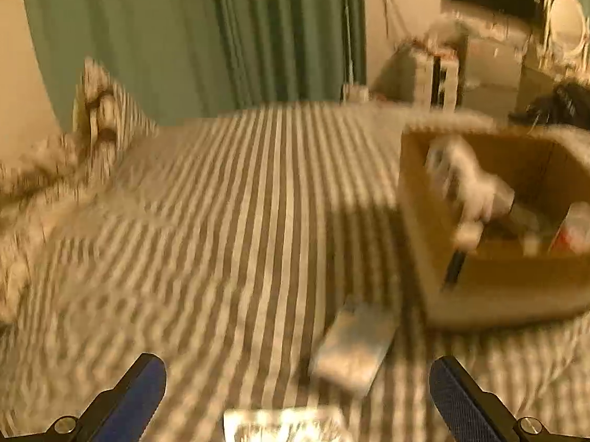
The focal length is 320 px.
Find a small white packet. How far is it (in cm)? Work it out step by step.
Position in the image: (354, 347)
Endpoints: (327, 332), (383, 358)
Size in the image = √((383 − 327)² + (358 − 332)²) = 62 px
Physical size ≈ 5.1 cm
Depth = focal length × physical size / size in the image = 320 × 5.1 / 62 = 26.3 cm
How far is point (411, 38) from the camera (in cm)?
158.0
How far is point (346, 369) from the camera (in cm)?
23.9
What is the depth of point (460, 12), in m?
1.376
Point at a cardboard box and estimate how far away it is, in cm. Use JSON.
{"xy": [490, 286], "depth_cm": 20.1}
